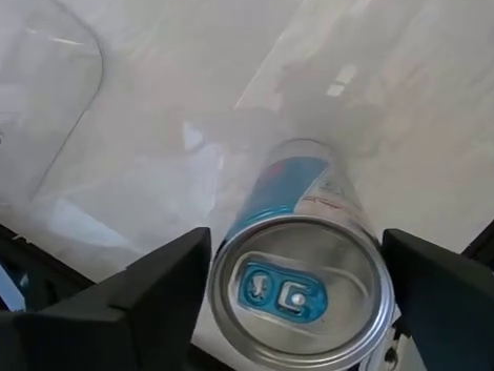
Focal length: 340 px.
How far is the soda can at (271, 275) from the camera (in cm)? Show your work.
Physical size ≈ 4.8 cm
Endpoints: (210, 304), (370, 230)
Size in pixels = sqrt((370 - 210)^2 + (304 - 230)^2) = 176 px
Depth = focal length * physical size / size in pixels = 340 * 4.8 / 176 = 9.3 cm
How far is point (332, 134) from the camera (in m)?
0.213
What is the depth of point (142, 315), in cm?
6.2
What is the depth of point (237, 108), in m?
0.214
